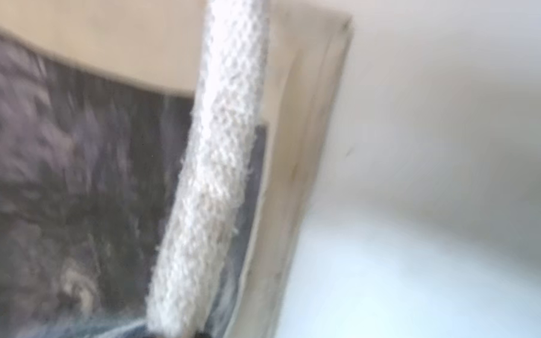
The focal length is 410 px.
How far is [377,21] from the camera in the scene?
0.969ft

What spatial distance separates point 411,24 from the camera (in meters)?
0.28

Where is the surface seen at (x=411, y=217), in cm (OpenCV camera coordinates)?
(7.3, 2.3, 25.0)

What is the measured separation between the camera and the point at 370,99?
28.1cm

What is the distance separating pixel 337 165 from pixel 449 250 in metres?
0.07

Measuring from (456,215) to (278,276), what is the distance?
104 millimetres

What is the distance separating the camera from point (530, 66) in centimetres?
24.5

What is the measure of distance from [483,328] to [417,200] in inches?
2.45

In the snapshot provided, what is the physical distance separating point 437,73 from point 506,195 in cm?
7.4

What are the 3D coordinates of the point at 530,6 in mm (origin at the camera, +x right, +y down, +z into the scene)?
(137, -85, 254)

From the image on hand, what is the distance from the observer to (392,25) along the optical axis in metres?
0.29

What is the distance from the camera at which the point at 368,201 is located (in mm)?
263

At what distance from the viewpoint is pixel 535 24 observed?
0.820ft

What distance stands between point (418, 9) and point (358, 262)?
15.6 centimetres

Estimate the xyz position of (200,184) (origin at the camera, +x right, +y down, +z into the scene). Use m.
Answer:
(-0.016, 0.003, 0.091)

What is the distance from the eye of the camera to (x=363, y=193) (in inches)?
10.46

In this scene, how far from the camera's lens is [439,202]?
24.6 cm
